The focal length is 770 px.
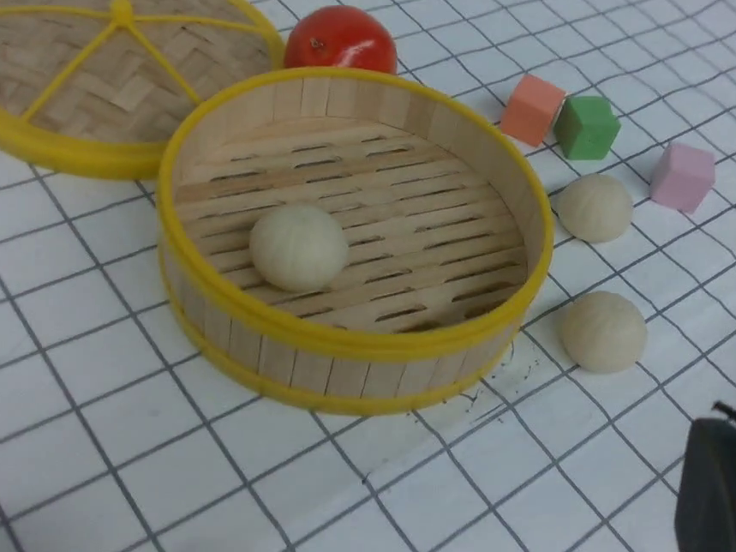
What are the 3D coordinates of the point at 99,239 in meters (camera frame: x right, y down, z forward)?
(-0.153, -0.021, 0.463)

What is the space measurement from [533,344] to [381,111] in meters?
0.186

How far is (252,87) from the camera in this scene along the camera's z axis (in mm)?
477

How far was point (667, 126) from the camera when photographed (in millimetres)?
659

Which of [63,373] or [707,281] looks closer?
[63,373]

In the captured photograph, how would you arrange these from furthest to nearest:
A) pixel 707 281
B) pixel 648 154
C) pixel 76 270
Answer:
1. pixel 648 154
2. pixel 707 281
3. pixel 76 270

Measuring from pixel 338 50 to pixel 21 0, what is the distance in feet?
0.714

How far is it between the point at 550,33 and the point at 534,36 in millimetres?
22

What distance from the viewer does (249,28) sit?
0.584m

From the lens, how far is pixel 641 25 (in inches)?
30.40

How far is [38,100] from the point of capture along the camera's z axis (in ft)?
1.625

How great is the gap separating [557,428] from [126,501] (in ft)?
0.745

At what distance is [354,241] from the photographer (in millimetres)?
461

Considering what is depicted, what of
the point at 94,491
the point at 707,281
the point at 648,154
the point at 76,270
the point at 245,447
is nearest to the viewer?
the point at 94,491

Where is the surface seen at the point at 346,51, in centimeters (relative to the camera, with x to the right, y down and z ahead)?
(-1.4, -14.9, 51.7)

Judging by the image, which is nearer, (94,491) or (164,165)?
(94,491)

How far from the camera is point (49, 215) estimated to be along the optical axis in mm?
468

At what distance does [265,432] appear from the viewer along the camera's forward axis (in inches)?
15.75

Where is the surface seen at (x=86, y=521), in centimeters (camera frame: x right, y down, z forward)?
(-12.4, 10.9, 35.5)

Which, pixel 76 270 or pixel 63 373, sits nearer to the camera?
pixel 63 373

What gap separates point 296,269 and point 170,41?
22.5 centimetres

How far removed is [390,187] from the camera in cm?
49.5

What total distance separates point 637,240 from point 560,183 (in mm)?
71
